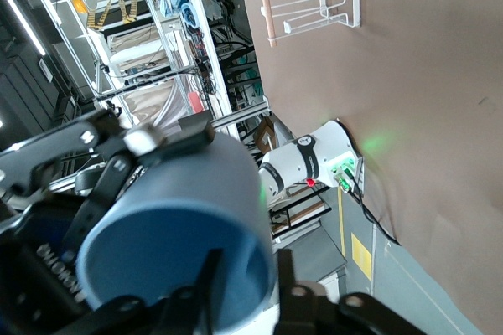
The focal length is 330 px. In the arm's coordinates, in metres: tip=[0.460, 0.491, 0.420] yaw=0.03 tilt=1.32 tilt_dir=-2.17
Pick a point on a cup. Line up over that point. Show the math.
Cup: at (167, 239)
Where the gripper would land: (249, 265)
Gap right in the image ≈ -0.037 m
Gap up in the image ≈ -0.016 m (measured in the arm's xy plane; from this camera angle, the point appears above the landing spot)
Image right, in the arm's axes = (cos(yaw), sin(yaw)) = (cos(0.03), sin(0.03)) = (1.000, 0.030)
Image up, in the arm's axes = (-sin(yaw), cos(yaw)) = (-0.030, 1.000)
Move = gap right · image right + gap up · image up = -0.037 · (1.000, 0.030) + (-0.016) · (-0.030, 1.000) = (-0.037, -0.017) m
Target = tip + move = (0.460, 0.491) + (-0.037, -0.017) = (0.423, 0.474) m
Length of the move = √((-0.037)² + (-0.017)²) = 0.041 m
Lined up already (within 0.02 m)? 0.041 ≥ 0.02, so no
